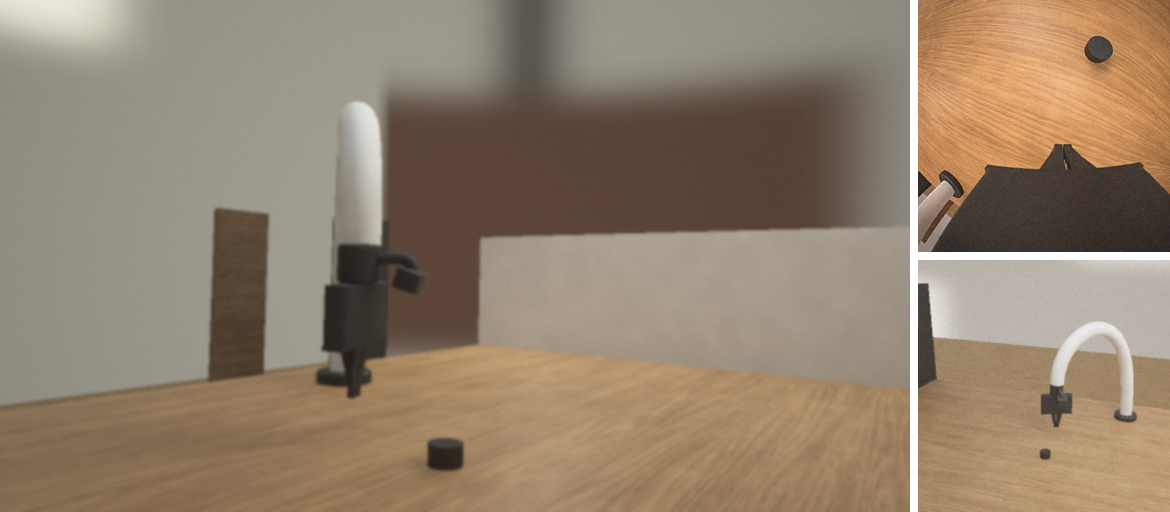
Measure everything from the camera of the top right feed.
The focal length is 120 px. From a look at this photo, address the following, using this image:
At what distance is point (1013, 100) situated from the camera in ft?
0.525

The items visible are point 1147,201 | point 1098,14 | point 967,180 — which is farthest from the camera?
point 967,180

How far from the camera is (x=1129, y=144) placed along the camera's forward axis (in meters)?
0.158

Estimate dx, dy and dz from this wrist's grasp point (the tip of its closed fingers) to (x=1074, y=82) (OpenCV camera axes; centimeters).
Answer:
(2.1, -8.0, 2.3)

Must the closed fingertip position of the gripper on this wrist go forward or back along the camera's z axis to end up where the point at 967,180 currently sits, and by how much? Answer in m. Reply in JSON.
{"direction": "forward", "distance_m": 0.102}

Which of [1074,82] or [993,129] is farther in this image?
[993,129]

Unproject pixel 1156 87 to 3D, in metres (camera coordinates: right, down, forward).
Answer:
(0.189, -0.066, 0.124)

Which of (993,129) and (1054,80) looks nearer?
(1054,80)

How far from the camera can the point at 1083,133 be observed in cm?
16.2

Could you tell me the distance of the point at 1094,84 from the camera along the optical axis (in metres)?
0.141

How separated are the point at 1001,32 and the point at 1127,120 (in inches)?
9.40

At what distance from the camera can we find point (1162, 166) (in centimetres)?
16.1

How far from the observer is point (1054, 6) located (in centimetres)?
11.2

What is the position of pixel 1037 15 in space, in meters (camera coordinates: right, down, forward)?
(-0.014, -0.164, 0.120)

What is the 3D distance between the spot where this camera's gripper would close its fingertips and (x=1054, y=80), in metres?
0.087

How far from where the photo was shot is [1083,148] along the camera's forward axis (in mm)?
168

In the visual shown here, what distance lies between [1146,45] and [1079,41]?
0.125m

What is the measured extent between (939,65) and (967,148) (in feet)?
0.614

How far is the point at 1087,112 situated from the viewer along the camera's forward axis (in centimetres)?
15.3

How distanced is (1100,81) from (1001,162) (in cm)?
20.3

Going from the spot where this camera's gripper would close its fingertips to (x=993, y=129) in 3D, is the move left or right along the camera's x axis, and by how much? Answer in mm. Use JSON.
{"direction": "left", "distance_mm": 101}

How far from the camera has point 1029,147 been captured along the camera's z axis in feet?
0.580

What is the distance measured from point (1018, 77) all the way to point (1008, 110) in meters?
0.049

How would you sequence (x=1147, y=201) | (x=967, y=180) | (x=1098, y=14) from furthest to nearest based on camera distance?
(x=967, y=180)
(x=1098, y=14)
(x=1147, y=201)

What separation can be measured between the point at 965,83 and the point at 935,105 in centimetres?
11.4

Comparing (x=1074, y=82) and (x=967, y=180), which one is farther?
(x=967, y=180)

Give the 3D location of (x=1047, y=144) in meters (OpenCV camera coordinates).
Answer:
(0.005, 0.028, 0.172)
